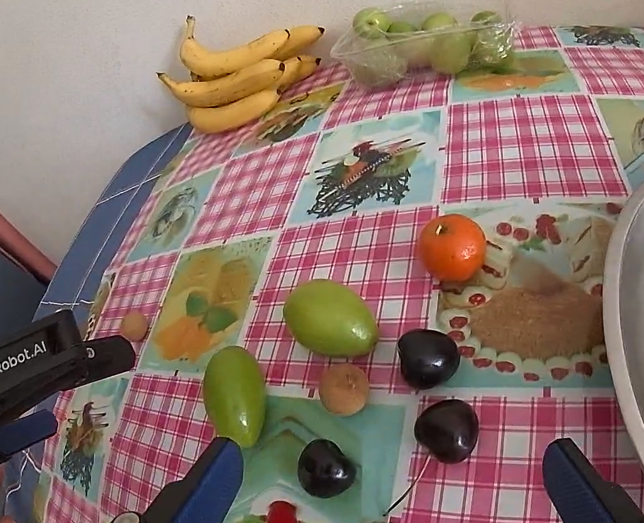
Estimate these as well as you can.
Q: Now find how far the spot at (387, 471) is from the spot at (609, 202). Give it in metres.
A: Around 0.197 metres.
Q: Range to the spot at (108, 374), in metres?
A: Around 0.158 metres.
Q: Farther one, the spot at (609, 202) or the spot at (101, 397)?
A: The spot at (101, 397).
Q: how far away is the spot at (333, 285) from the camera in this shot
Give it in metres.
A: Around 0.197 metres.
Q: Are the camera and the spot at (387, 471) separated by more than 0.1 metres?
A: Yes.
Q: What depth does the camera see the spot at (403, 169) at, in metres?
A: Around 0.277 metres.
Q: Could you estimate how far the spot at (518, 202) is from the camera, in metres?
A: Around 0.209 metres.
